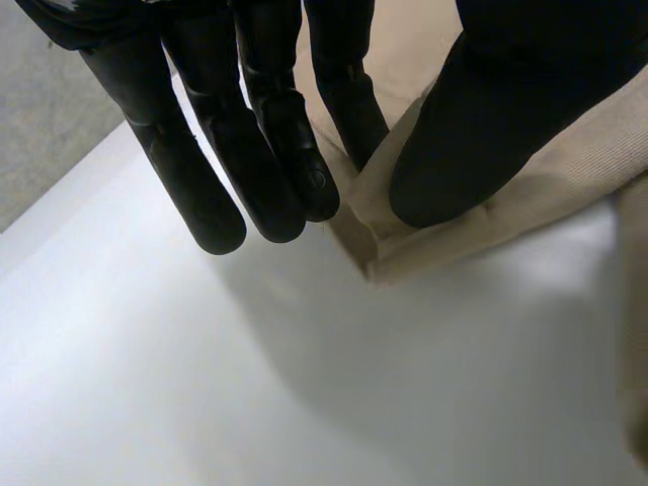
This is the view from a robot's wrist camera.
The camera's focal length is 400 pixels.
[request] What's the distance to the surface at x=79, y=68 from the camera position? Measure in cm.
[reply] 44.1
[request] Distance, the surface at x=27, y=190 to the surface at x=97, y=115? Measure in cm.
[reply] 11.8
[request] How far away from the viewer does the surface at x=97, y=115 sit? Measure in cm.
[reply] 46.6
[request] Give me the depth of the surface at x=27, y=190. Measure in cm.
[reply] 45.5
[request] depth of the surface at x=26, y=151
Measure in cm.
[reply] 44.1
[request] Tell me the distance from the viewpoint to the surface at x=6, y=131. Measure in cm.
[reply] 42.6
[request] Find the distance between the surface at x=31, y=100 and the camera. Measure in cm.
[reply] 42.8
